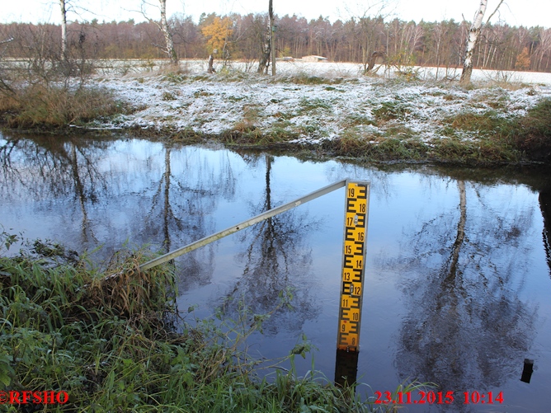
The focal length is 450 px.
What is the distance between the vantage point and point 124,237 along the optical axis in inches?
257

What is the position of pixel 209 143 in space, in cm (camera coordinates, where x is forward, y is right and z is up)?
(1436, -212, 203)

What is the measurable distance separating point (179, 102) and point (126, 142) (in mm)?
4043

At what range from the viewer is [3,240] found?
614 cm

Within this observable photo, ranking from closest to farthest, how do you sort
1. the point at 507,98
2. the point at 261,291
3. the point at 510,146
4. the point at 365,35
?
the point at 261,291, the point at 510,146, the point at 507,98, the point at 365,35

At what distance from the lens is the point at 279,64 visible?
27490 mm

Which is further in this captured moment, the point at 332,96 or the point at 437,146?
the point at 332,96

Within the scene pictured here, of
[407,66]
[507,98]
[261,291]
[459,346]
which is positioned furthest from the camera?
[407,66]

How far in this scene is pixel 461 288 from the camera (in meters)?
5.23

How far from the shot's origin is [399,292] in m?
5.15

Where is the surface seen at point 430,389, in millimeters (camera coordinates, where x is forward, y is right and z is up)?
(3583, 1260, -1483)

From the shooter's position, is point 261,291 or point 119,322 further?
point 261,291

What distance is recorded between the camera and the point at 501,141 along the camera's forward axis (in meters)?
12.6

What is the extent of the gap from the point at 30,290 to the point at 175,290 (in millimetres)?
1369

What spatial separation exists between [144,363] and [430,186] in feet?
25.4

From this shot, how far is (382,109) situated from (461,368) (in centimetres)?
1245

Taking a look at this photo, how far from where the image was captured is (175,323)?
4477 millimetres

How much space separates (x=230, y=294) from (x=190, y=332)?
38.6 inches

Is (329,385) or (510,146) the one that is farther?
(510,146)

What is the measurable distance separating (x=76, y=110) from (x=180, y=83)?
575cm

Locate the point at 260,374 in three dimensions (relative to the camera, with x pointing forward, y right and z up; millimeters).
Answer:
(3732, -126, -1403)

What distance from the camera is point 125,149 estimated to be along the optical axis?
43.5 feet

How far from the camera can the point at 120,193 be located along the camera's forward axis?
29.2ft
